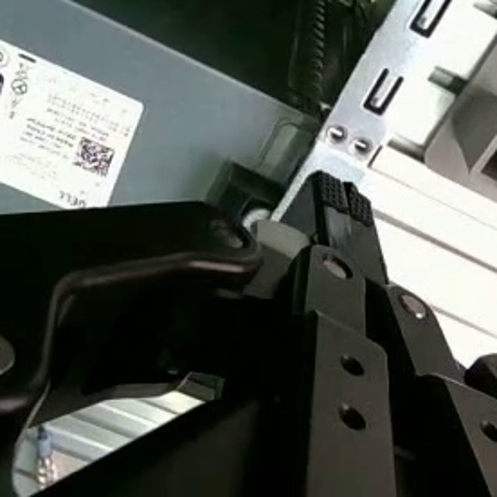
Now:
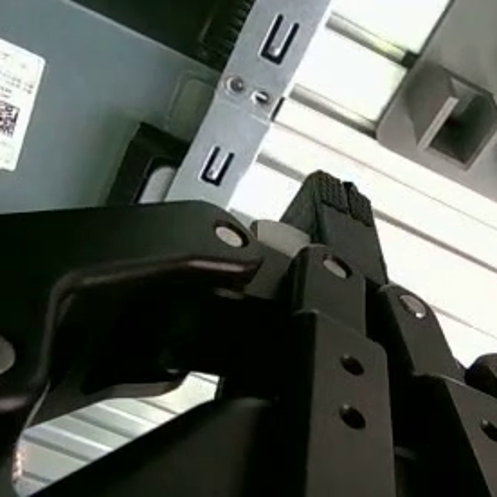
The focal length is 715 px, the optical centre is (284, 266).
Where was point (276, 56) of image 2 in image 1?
[378, 107]
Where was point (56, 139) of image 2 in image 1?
[149, 180]
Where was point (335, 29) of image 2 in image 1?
hidden
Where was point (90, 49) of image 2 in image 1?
[189, 95]
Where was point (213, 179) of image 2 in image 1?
hidden
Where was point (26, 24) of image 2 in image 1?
[128, 71]
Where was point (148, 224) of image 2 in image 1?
on the gripper
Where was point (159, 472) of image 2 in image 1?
on the gripper
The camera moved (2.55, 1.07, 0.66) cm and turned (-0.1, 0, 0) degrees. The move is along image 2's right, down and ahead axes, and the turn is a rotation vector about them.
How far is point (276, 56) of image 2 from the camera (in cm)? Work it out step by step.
Same point in image 1: (378, 107)
Lens distortion: small
Without the rotation = (378, 107) rotated by (0.1, 0, 0) degrees = (378, 106)
Parallax in x = 378 - 276 = 102 px
Pixels from centre = 378 - 284 = 94 px
Depth = (focal length * move right - pixels from centre * move ahead) / parallax = (715 * 2.55 - 94 * 0.66) / 102 = (1823.25 - 62.04) / 102 = 1761.21 / 102 = 17.3 cm
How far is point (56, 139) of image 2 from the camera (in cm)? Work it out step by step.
Same point in image 1: (149, 180)
Lens distortion: small
Without the rotation = (149, 180) rotated by (0.1, 0, 0) degrees = (149, 179)
Parallax in x = 149 - 56 = 93 px
Pixels from centre = 149 - 284 = -135 px
Depth = (focal length * move right - pixels from centre * move ahead) / parallax = (715 * 2.55 - (-135) * 0.66) / 93 = (1823.25 - (-89.1)) / 93 = 1912.35 / 93 = 20.6 cm
